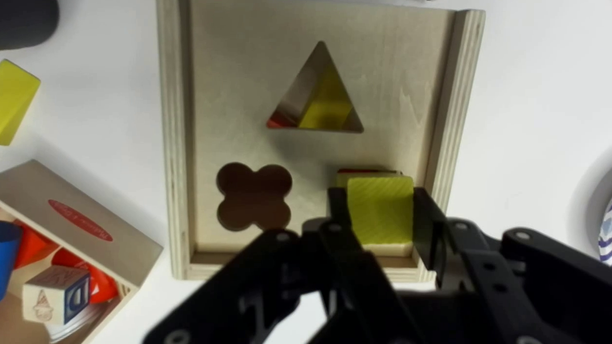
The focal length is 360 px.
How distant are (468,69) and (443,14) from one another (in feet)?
0.091

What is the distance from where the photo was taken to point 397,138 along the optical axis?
0.182m

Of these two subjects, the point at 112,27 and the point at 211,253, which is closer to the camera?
the point at 211,253

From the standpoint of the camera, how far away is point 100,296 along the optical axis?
0.975ft

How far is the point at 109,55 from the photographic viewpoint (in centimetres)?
28.3

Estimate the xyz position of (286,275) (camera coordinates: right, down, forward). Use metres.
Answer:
(-0.006, 0.034, 0.116)

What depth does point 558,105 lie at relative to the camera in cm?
32.1

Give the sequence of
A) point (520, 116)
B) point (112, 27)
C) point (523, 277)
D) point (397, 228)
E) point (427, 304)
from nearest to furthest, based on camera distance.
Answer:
point (427, 304)
point (523, 277)
point (397, 228)
point (112, 27)
point (520, 116)

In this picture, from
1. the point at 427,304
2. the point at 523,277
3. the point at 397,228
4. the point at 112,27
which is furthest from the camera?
the point at 112,27

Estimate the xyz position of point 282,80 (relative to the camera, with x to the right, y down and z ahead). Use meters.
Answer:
(-0.011, -0.043, 0.169)

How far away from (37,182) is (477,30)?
327mm

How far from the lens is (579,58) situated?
0.308 m

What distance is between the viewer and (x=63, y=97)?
292 millimetres

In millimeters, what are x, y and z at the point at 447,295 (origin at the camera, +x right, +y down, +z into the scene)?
(38, 33, 95)

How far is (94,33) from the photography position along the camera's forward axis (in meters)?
0.277

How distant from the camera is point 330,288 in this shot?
0.356 ft

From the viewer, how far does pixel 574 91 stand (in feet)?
1.043

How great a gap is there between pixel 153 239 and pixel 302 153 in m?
0.223

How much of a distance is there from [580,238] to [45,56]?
0.521 metres

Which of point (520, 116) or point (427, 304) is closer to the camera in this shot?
point (427, 304)

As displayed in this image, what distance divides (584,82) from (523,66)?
0.201ft

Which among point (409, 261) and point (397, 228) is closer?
point (397, 228)

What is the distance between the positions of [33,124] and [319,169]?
25.9cm
